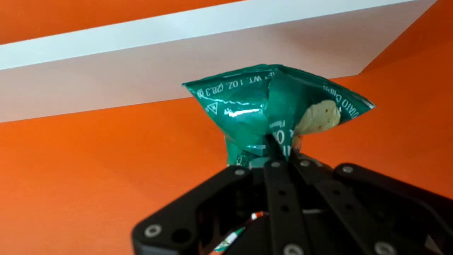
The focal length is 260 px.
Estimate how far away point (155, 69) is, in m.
0.29
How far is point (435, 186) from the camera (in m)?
0.35
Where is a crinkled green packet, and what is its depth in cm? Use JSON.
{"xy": [262, 99], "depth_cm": 14.4}
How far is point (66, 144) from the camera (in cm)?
44.7
